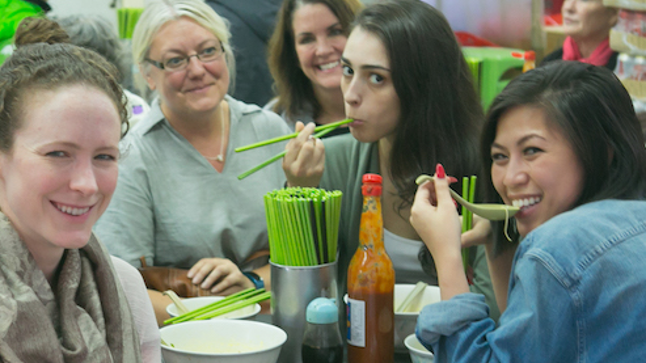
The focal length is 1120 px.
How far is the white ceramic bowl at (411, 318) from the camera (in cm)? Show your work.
Opposite edges: (403, 283), (403, 351)
Actual size: about 13.4 cm
Size in the image = 351 - 283 = 68 px
Depth = focal length * actual size / size in the image = 1120 * 13.4 / 68 = 220.7 cm
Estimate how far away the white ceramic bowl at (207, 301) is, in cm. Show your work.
Opposite edges: (166, 307), (261, 307)
Actual size: about 20.3 cm
Size in the image = 261 - 166 = 95 px
Depth = focal length * actual size / size in the image = 1120 * 20.3 / 95 = 239.3 cm
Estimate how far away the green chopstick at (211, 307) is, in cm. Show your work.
Opposite edges: (167, 325), (269, 293)
Actual size: about 22.5 cm
Size in the image = sqrt((269 - 167)^2 + (325 - 293)^2) = 107 px
Depth = focal length * actual size / size in the image = 1120 * 22.5 / 107 = 235.5 cm
